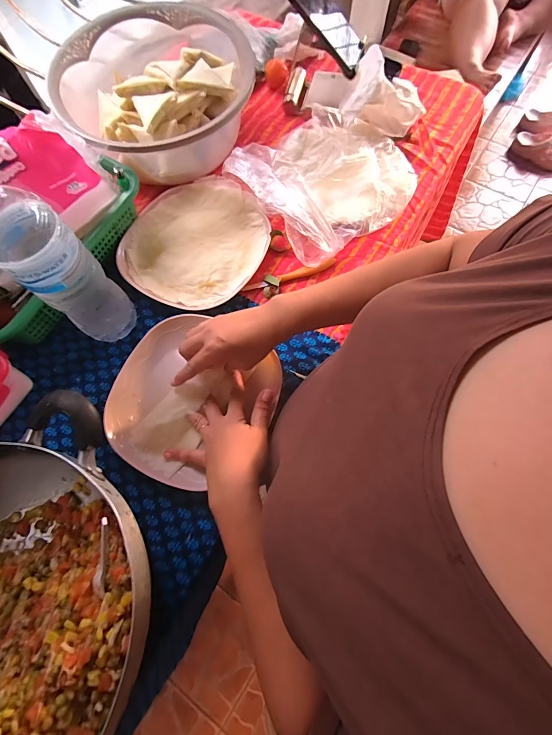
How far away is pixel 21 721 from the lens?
10.93 inches

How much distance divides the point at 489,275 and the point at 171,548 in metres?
0.414

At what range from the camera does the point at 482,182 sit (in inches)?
64.28

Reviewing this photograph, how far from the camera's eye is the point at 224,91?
1.710 ft

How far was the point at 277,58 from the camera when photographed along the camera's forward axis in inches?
24.58

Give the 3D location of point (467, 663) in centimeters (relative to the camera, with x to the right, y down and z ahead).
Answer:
(7.1, 11.0, 13.0)

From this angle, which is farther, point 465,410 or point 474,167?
point 474,167

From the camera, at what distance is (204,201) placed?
0.559 meters

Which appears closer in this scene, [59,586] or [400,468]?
[400,468]

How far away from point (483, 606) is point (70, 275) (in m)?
0.420

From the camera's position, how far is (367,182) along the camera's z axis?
526mm

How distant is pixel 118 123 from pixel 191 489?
0.556 meters

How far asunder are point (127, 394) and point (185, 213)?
1.010 ft

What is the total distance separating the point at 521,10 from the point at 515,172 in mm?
576

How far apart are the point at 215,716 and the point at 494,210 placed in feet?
7.235

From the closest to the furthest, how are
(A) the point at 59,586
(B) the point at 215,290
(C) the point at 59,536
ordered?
(A) the point at 59,586 → (C) the point at 59,536 → (B) the point at 215,290

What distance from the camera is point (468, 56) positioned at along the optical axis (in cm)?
121.3

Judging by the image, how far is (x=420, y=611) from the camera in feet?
0.483

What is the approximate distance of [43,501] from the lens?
16.11 inches

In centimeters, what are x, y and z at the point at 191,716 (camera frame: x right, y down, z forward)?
(-26.0, 106.3, 104.5)

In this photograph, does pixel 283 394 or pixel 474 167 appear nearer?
pixel 283 394

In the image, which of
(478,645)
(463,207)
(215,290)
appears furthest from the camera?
(463,207)

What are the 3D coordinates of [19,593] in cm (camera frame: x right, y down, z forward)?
(-27.5, 24.1, 36.2)
